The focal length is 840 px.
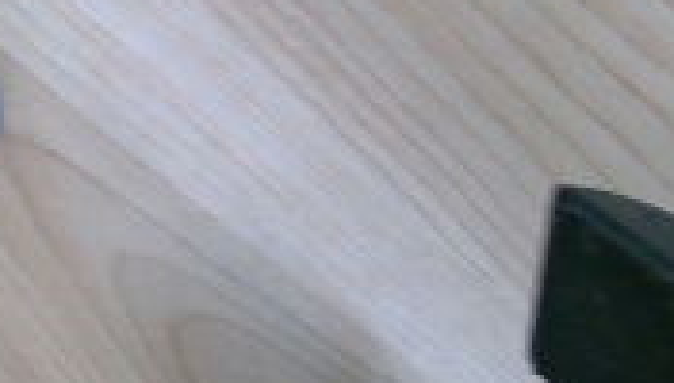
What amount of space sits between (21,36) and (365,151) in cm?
6.9

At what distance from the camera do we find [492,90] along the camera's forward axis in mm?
165

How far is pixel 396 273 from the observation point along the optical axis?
151 mm

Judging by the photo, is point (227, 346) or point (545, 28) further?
point (545, 28)

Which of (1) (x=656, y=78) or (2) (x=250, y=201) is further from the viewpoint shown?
(1) (x=656, y=78)

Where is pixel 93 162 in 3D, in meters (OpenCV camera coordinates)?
(-0.044, -0.005, 0.147)

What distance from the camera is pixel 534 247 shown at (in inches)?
6.21

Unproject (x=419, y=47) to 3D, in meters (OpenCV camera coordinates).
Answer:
(0.015, -0.027, 0.165)

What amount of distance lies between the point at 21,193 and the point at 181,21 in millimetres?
45

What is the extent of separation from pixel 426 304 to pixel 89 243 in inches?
2.36

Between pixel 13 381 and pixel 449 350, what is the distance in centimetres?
7.5

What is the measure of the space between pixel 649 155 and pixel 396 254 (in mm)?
51

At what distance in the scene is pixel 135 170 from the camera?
0.486 feet

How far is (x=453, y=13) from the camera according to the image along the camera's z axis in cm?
16.8

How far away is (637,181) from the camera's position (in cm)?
16.4

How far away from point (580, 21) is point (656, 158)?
0.098ft

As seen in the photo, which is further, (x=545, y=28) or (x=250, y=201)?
(x=545, y=28)

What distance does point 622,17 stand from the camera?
17.4cm

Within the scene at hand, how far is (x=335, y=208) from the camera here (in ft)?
0.501

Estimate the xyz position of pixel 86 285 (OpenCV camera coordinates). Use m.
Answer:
(-0.044, 0.016, 0.141)

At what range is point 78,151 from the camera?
147mm
